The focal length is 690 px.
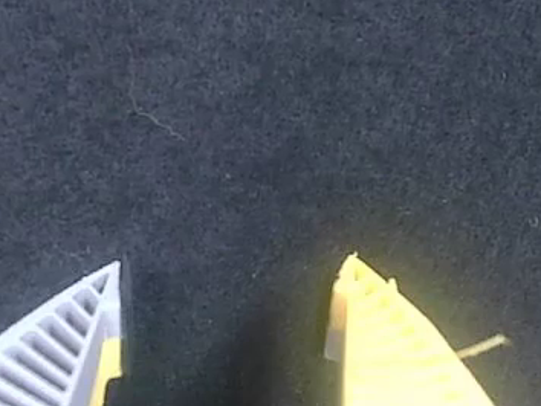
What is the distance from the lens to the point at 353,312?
0.12m

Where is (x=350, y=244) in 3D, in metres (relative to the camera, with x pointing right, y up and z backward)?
(0.018, -0.010, -0.162)

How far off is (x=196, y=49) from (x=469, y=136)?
0.234ft

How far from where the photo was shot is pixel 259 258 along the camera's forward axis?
15.3 cm

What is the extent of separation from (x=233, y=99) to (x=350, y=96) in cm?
2.9

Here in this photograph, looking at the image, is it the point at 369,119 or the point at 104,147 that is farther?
the point at 369,119

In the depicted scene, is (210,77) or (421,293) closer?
(210,77)

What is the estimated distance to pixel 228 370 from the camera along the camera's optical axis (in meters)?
0.15

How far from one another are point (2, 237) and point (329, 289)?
2.87 inches

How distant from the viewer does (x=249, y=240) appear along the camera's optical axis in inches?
5.99

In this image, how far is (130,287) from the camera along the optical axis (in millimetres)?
142

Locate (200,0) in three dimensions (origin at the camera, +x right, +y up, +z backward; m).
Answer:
(-0.015, 0.043, -0.145)

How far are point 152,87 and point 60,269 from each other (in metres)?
0.04

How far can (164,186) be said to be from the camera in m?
0.14

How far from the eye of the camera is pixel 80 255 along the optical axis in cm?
13.8

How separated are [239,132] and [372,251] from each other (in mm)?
43

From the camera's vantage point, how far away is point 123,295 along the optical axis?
142mm

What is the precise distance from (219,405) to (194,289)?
2.7 cm

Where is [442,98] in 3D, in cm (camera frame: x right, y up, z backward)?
(4.1, 2.5, -16.9)

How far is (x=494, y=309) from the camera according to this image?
0.582ft
